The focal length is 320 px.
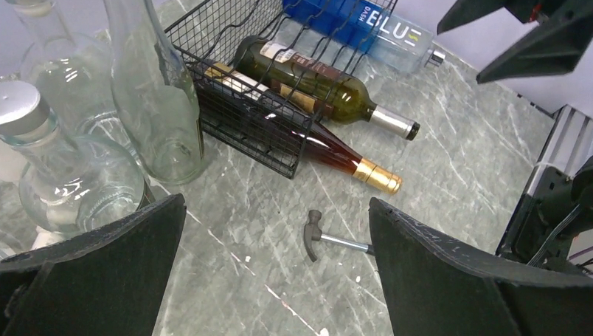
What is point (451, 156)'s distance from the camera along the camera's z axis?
53.4cm

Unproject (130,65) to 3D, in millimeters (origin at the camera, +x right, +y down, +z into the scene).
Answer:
(-143, -88, 268)

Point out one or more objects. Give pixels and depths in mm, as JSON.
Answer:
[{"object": "gold cap", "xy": [378, 176], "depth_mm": 427}, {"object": "blue bottle", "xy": [361, 24], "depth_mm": 553}, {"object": "silver cap", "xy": [394, 122], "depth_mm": 459}, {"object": "small hammer", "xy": [331, 240], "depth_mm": 417}, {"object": "rack", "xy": [220, 32], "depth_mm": 538}]

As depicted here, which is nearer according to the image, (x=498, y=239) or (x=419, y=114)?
(x=498, y=239)

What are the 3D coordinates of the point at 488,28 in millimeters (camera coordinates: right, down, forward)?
(386, -280, 640)

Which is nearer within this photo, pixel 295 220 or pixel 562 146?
pixel 295 220

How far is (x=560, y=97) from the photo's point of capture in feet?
2.128

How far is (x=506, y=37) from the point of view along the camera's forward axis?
2.075 ft

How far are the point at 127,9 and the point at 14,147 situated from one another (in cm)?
12.3

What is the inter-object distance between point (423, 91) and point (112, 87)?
0.516 m

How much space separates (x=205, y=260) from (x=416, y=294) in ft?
1.094

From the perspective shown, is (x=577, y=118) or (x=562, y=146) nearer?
(x=562, y=146)

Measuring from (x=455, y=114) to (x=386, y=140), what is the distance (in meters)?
0.162

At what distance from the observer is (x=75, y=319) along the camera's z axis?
0.073 meters

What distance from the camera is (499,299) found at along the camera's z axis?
5.9 centimetres

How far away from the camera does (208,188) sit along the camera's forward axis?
430 mm

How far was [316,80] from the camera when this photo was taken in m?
0.455

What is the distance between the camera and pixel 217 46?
0.562 meters
